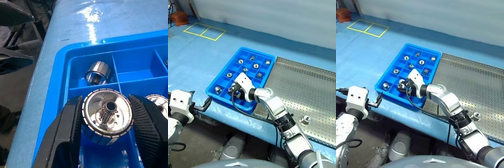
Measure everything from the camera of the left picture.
1. distance from camera to pixel (x=145, y=149) (m)?
I'd say 0.071 m.
2. how far away is the roller located at (x=98, y=73) from the camera in this shot
Answer in m.
It's about 0.168 m away.
3. Range to pixel (x=53, y=147) (m)?
0.058 m or so.
4. Between pixel (x=78, y=30) and pixel (x=45, y=120), what's closest to the camera?
It looks like pixel (x=45, y=120) is nearer.
